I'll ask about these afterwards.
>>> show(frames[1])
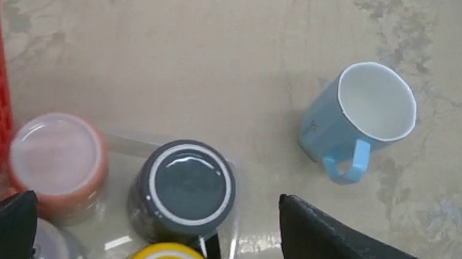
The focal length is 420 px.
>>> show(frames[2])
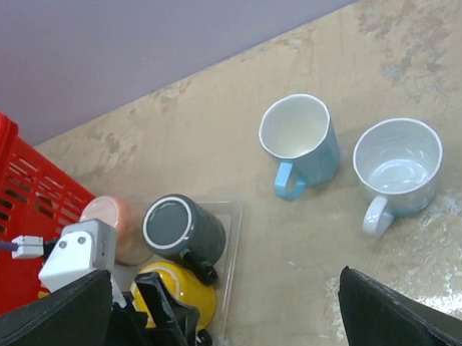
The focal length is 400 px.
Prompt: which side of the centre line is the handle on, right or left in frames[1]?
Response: right

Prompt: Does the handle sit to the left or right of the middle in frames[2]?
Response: right

